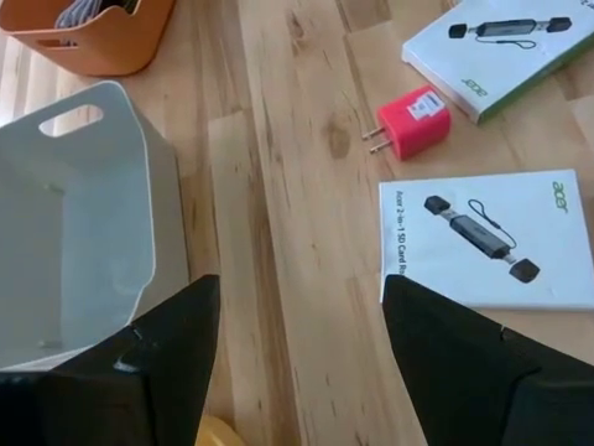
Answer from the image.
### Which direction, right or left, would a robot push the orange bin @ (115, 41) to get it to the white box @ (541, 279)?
right

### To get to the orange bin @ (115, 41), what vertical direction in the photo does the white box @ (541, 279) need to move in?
up

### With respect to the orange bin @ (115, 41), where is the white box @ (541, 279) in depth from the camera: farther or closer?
closer

